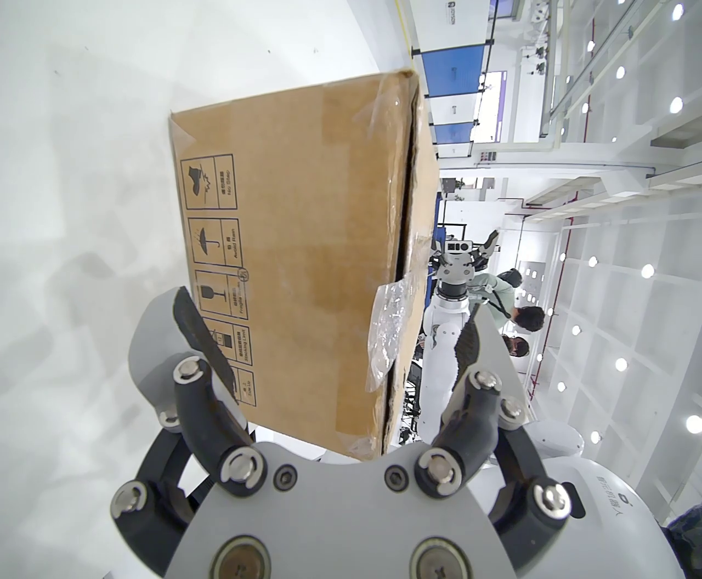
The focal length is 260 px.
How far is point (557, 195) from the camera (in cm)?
539.7
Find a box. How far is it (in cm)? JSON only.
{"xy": [308, 193], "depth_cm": 15.1}
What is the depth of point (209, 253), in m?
0.192
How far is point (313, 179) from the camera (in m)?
0.148
